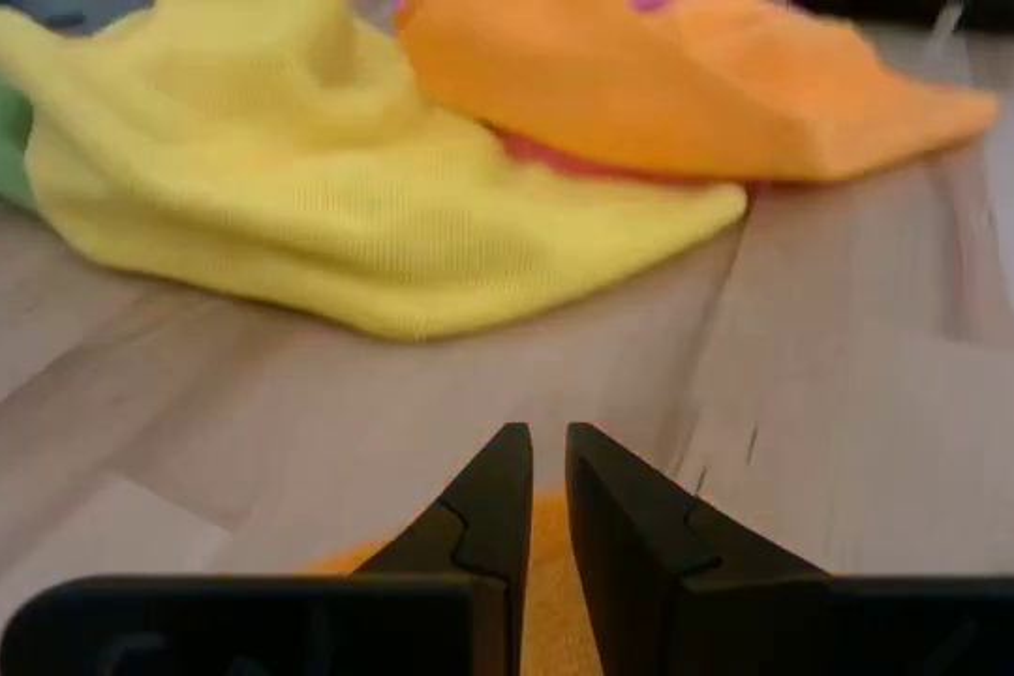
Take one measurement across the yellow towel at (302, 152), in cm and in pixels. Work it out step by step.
Physical size ≈ 23.6 cm
Opposite edges: (2, 75), (680, 250)
Size in pixels = √((680 - 2)² + (250 - 75)²) = 700 px
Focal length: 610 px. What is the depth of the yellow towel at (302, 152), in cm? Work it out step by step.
Distance = focal length × physical size / size in pixels = 610 × 23.6 / 700 = 20.6 cm
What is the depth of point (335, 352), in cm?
19.8
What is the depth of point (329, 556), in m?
0.150
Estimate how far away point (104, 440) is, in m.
0.173
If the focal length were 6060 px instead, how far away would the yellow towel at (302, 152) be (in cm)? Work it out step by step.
Distance = focal length × physical size / size in pixels = 6060 × 23.6 / 700 = 204.3 cm
